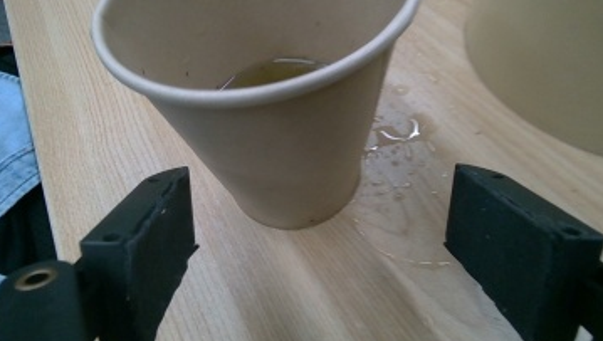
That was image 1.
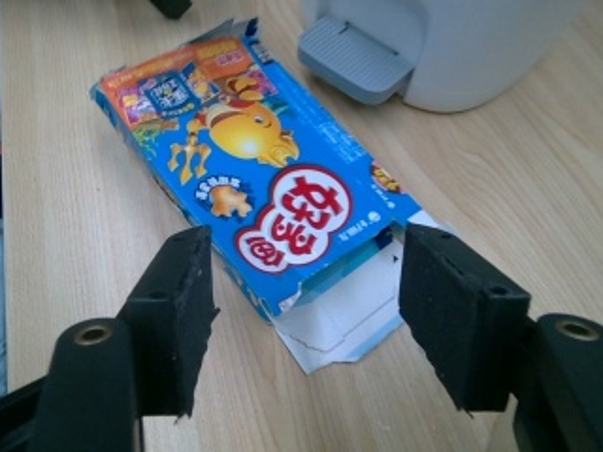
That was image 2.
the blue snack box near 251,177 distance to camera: 21.0cm
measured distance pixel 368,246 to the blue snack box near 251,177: 7.1cm
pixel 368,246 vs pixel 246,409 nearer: pixel 246,409
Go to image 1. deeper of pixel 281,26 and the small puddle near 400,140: the small puddle near 400,140
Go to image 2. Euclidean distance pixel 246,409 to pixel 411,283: 12.6cm
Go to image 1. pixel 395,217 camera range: 13.8cm
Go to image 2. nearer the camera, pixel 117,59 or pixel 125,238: pixel 125,238
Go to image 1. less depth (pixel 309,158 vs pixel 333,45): pixel 309,158
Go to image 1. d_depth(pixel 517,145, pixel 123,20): 6.1cm
